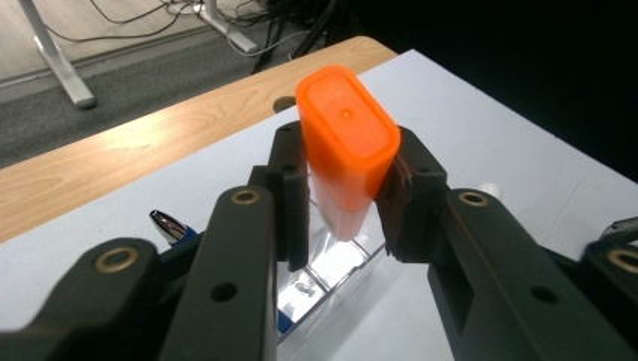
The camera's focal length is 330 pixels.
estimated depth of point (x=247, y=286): 5.4 cm
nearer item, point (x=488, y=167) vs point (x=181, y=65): point (x=488, y=167)
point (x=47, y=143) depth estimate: 110.4 cm
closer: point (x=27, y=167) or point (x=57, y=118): point (x=27, y=167)
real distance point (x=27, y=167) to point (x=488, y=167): 48.4 cm
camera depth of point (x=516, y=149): 41.6 cm
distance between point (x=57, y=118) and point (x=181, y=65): 54.2 cm
